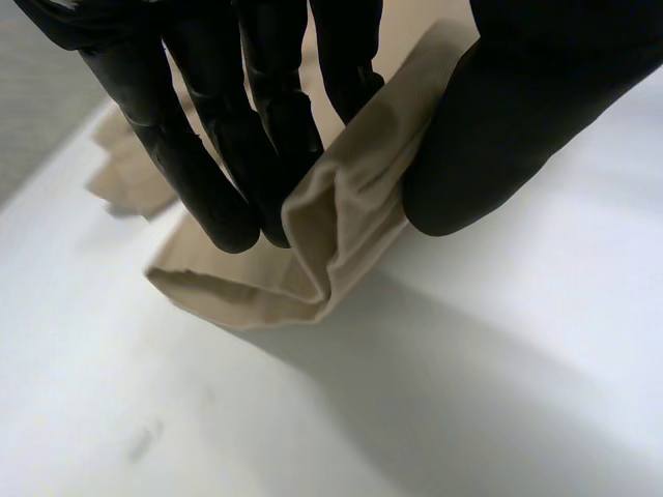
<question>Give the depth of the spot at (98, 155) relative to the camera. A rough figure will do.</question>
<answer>Somewhere near 55 centimetres.</answer>
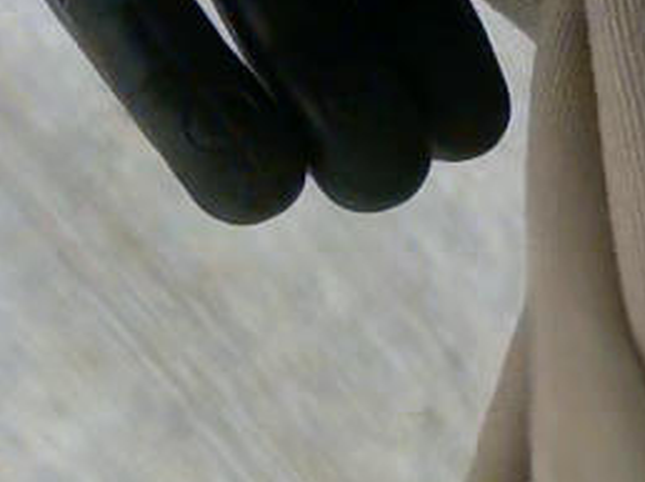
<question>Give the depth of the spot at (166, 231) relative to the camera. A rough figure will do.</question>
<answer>Somewhere near 63 centimetres.</answer>
